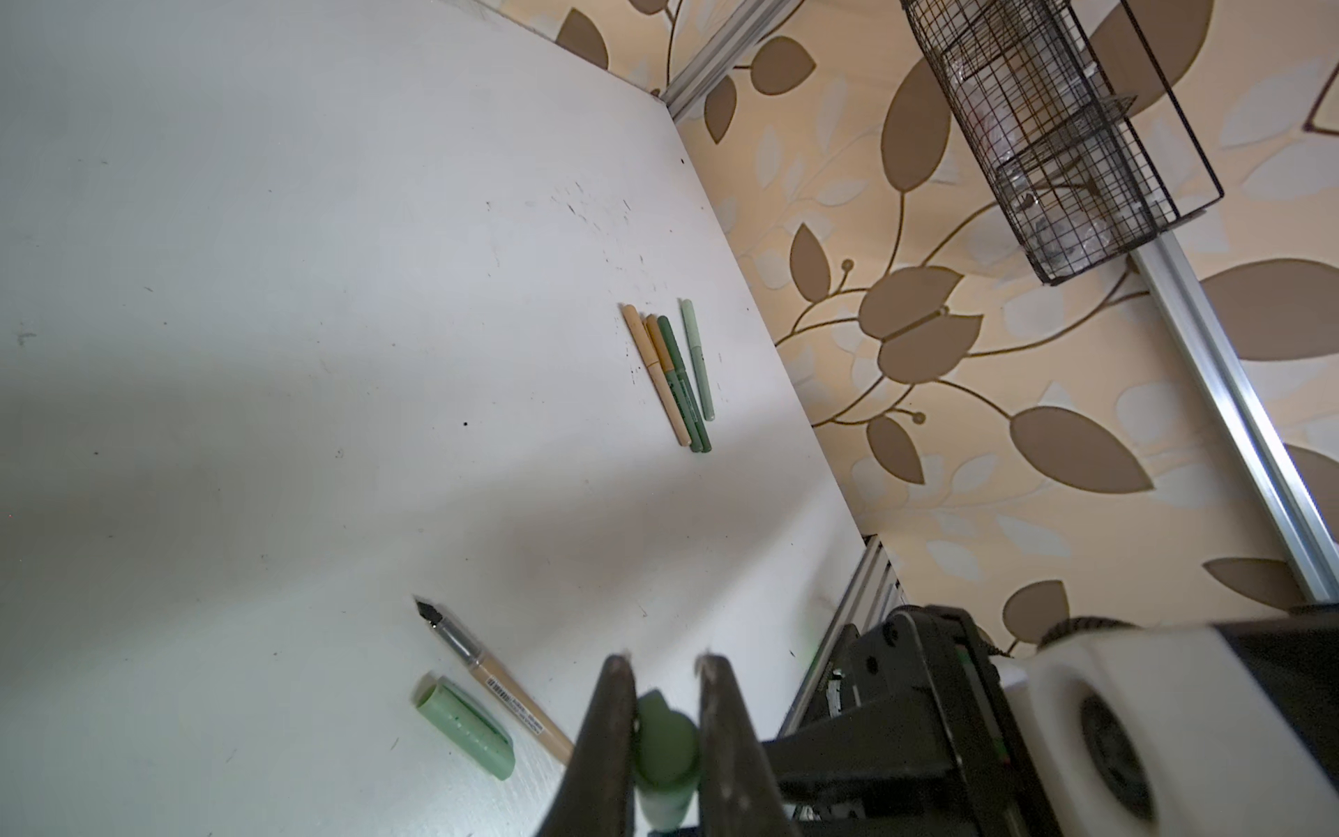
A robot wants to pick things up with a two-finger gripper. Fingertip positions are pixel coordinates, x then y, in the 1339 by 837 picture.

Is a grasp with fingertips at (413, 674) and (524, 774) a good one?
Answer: Yes

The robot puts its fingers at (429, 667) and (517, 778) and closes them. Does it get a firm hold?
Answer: Yes

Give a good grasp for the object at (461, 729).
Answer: [[414, 674], [519, 785]]

